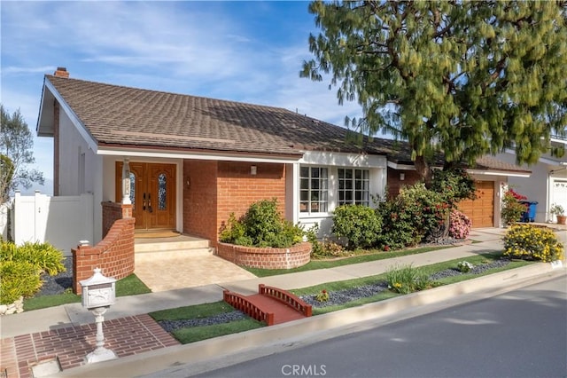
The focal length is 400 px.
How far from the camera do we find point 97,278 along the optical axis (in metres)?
4.60

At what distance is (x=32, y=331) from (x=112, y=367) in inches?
77.0

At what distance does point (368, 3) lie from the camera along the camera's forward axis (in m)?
11.1

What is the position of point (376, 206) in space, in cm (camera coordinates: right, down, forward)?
(316, 58, 1349)

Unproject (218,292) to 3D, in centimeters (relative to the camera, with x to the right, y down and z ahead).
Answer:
(-122, 194, 750)

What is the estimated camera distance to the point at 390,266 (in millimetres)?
9727

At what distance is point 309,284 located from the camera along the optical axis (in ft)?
26.7

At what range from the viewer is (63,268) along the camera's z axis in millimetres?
8477

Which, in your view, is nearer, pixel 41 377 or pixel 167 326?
pixel 41 377

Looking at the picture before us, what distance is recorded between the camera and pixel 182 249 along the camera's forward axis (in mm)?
10211

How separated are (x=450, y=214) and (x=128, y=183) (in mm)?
10161

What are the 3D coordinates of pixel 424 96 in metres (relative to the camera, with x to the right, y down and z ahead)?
(3.73, -2.44, 10.55)

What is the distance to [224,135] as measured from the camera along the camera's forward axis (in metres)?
11.2

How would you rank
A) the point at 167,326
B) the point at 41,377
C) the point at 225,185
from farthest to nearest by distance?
the point at 225,185 > the point at 167,326 > the point at 41,377

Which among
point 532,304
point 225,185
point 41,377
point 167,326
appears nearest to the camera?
point 41,377

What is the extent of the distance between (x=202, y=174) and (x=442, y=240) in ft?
26.7

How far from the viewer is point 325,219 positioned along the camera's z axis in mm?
12516

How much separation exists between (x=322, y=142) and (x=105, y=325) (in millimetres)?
8815

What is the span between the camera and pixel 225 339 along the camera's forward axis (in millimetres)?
5086

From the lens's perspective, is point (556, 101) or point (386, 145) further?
point (386, 145)

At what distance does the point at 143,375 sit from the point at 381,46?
10.8 meters

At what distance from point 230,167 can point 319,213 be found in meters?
3.41

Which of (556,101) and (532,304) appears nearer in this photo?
(532,304)
